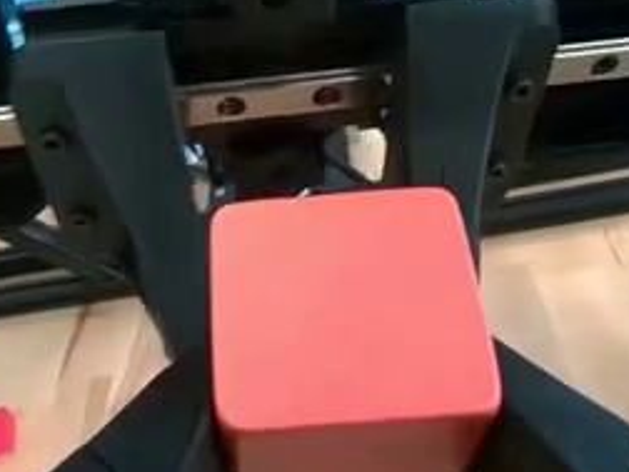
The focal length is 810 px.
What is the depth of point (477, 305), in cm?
9.0
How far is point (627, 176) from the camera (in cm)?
62.3
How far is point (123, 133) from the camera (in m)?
0.15
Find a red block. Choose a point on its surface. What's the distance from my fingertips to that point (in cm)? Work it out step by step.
Where the fingertips would meet: pixel (334, 376), depth ≈ 10.9 cm
Red block: pixel (353, 348), depth ≈ 8.8 cm
Forward = object depth - fingertip depth = 8.8 - 10.9 = -2.1 cm
Right of the fingertips ≈ 0.0 cm
Down from the fingertips ≈ -0.7 cm
Straight-line distance = sqrt(forward^2 + right^2 + down^2) = sqrt((-2.1)^2 + 0.0^2 + (-0.7)^2) = 2.2 cm
